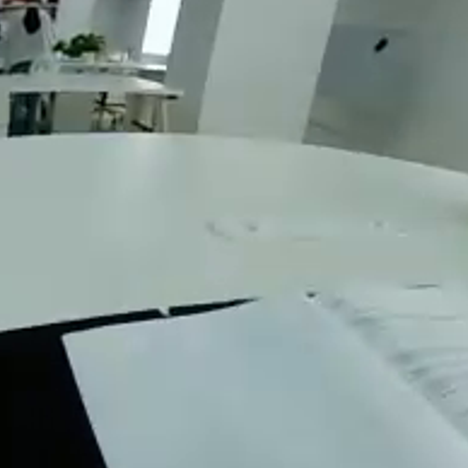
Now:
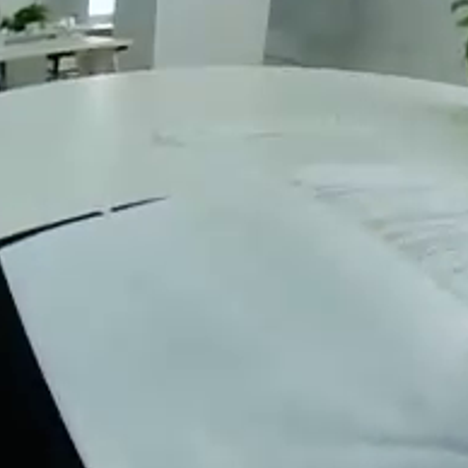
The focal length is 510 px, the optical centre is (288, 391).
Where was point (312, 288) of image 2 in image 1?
[347, 423]
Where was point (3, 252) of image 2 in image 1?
[67, 338]
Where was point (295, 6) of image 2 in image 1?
[343, 76]
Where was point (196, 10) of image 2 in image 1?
[247, 70]
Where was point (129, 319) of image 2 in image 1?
[188, 435]
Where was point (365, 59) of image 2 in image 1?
[403, 139]
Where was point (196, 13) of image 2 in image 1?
[246, 72]
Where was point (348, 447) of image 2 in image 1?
out of view
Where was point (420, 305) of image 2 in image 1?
[438, 448]
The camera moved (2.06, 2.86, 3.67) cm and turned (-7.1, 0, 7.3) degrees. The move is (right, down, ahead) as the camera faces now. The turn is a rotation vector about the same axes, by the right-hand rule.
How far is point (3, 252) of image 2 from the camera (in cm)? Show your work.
Same point in image 1: (67, 338)
Lens distortion: too large to triangulate
Depth ≈ 25.3 cm
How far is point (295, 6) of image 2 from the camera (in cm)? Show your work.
Same point in image 1: (343, 76)
Lens distortion: too large to triangulate
Depth ≈ 276.1 cm
